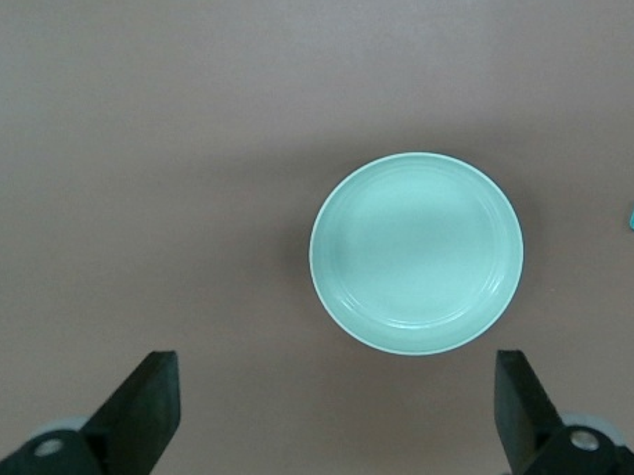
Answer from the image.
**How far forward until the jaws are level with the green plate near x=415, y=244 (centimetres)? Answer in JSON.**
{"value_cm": 34.7}

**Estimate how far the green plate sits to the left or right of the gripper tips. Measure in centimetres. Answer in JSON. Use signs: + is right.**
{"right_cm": 5.1}

